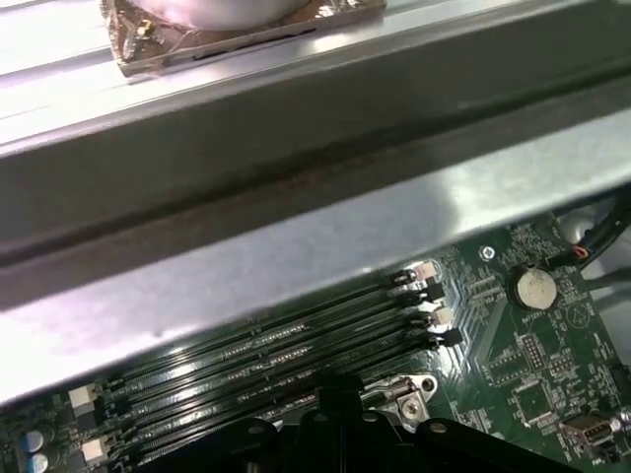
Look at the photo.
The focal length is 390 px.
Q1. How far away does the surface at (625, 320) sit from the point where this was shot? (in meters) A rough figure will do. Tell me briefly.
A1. 0.21 meters, roughly.

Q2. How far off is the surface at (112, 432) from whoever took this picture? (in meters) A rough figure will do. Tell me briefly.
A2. Roughly 0.15 meters from the viewpoint.

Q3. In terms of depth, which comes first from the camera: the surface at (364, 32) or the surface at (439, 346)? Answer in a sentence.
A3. That would be the surface at (439, 346).

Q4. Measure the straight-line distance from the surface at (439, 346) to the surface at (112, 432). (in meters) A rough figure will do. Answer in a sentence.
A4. It's about 0.14 meters.

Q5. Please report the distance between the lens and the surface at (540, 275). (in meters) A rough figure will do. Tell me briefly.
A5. Maybe 0.19 meters.

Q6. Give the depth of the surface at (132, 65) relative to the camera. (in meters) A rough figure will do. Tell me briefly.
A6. Estimated at 0.21 meters.

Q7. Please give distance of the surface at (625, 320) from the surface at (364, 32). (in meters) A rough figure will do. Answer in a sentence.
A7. They're about 0.22 meters apart.

